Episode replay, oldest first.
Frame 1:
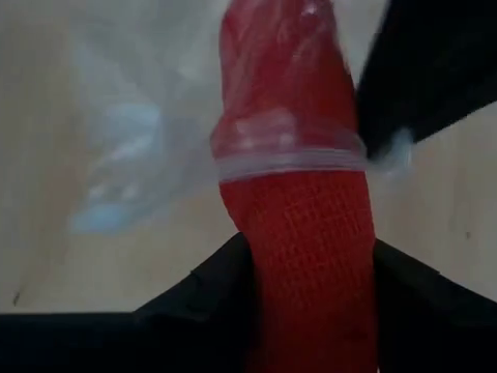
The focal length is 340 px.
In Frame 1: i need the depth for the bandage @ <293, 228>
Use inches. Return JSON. {"result_in": 3.4}
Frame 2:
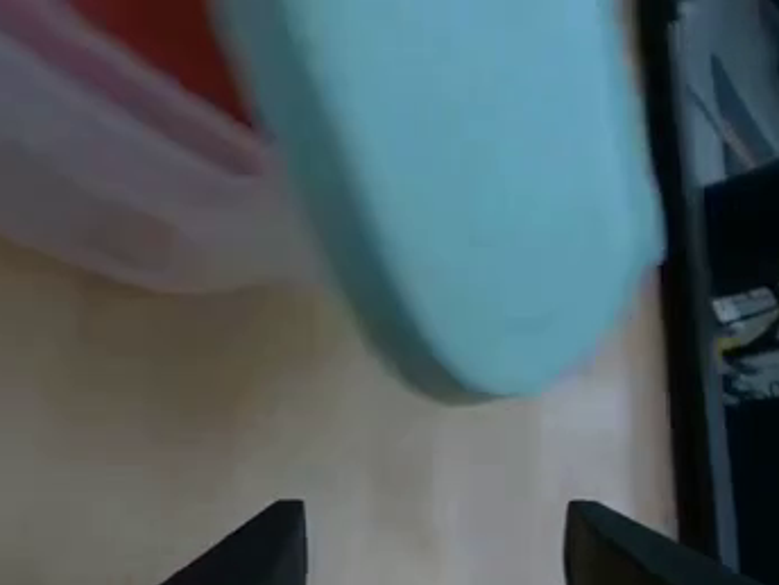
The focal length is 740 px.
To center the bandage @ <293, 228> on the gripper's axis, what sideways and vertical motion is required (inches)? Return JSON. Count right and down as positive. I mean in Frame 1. {"right_in": -0.2, "down_in": -0.6}
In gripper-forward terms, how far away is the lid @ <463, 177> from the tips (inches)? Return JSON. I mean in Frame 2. {"result_in": 0.7}
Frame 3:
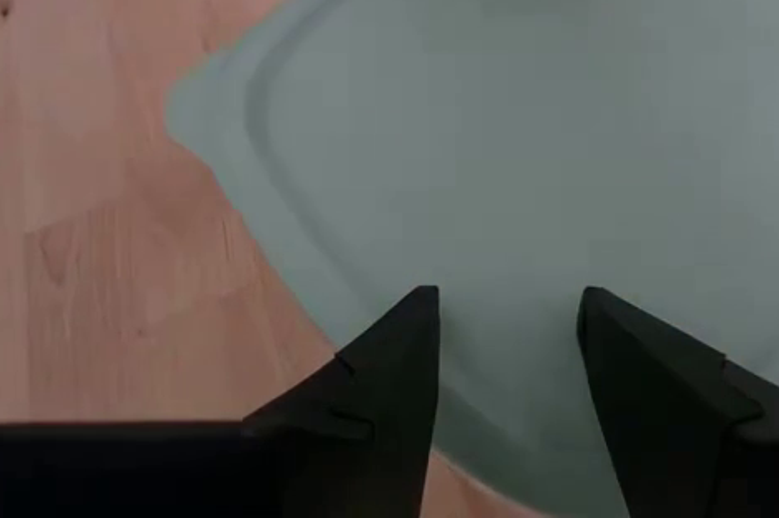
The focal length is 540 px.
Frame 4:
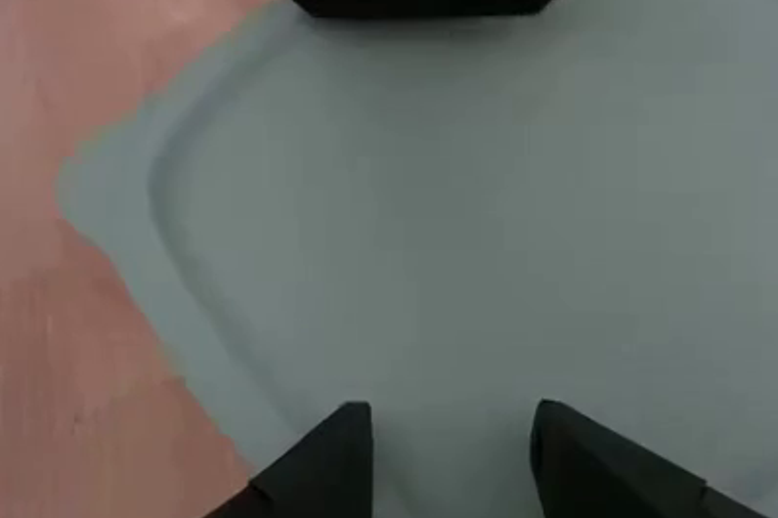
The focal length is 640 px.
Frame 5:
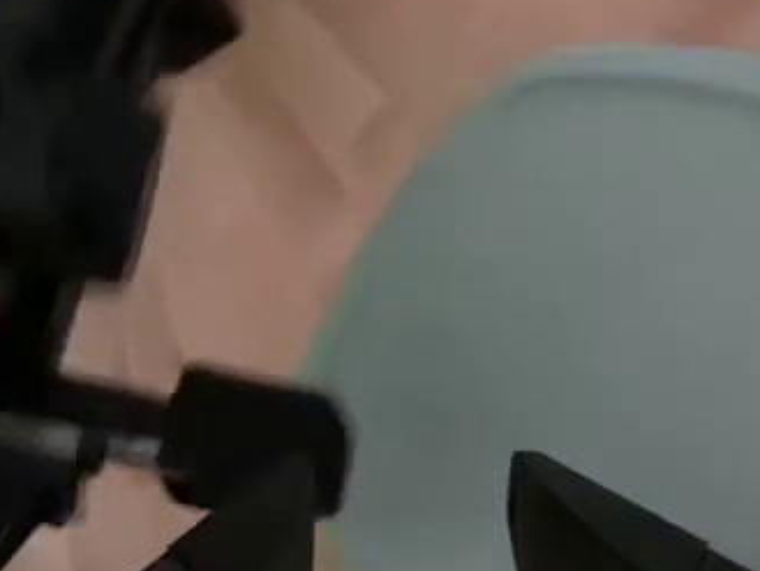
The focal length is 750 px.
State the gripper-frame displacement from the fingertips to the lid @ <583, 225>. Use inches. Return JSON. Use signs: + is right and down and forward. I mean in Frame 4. {"right_in": 1.3, "down_in": -1.0, "forward_in": 1.7}
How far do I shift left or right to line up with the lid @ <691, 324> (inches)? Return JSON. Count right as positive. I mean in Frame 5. {"right_in": 3.8}
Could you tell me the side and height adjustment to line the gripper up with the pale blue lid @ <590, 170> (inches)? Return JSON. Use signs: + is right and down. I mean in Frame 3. {"right_in": 1.0, "down_in": -0.7}
